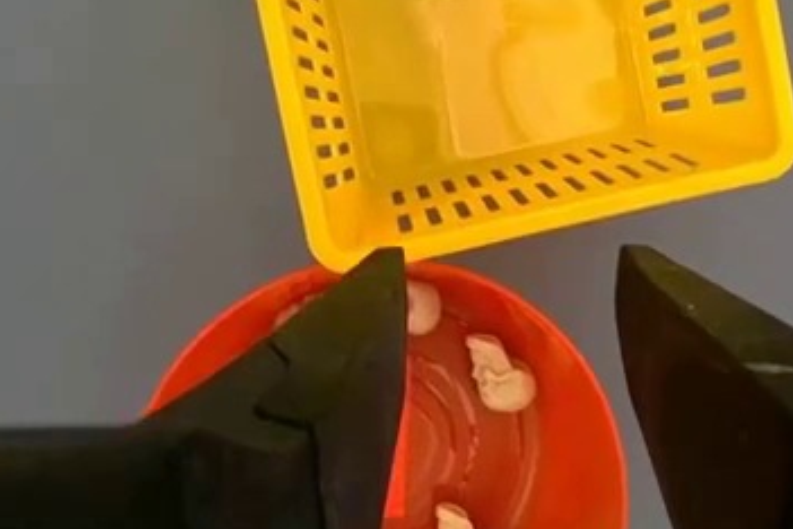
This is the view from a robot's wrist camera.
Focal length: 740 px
The gripper is lined up with the yellow basket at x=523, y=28 once it moves 0.01 m right and 0.02 m up.
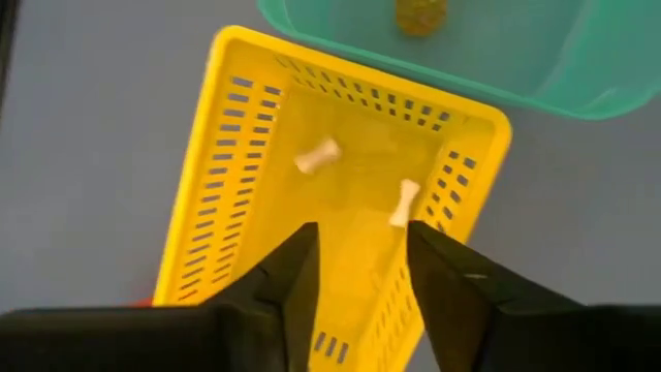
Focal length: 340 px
The gripper is lined up with the yellow basket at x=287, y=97 once it moves 0.03 m left and 0.04 m up.
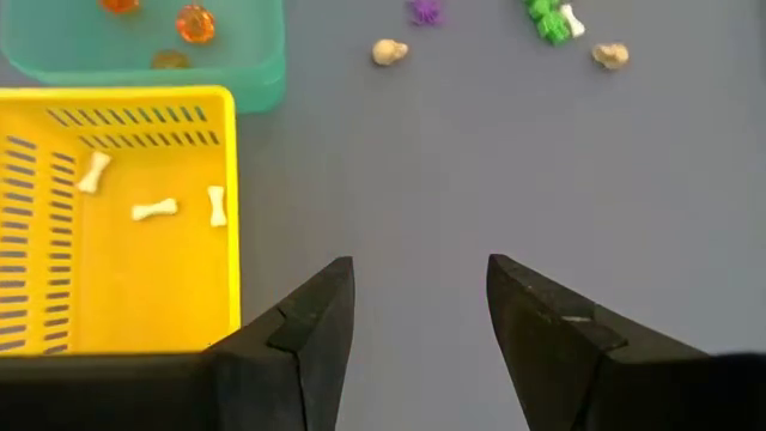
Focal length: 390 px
The gripper is lined up with the yellow basket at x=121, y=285 once it moves 0.16 m left and 0.06 m down.
